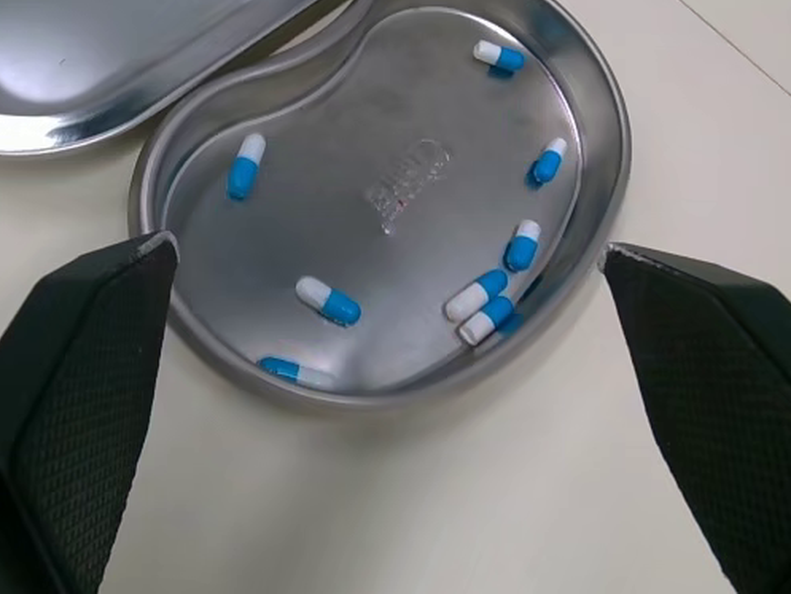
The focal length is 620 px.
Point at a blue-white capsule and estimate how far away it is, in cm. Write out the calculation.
Pixel: (315, 295)
Edges: (299, 282), (356, 320)
Span in the image = sqrt((356 - 299)**2 + (320 - 282)**2) = 69 px
Physical span ~ 2.0 cm
Distance from the camera = focal length * physical span / span in the image = 620 * 2.0 / 69 = 18.0 cm
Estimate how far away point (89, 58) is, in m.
0.196
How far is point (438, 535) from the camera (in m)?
0.164
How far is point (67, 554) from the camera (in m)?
0.063
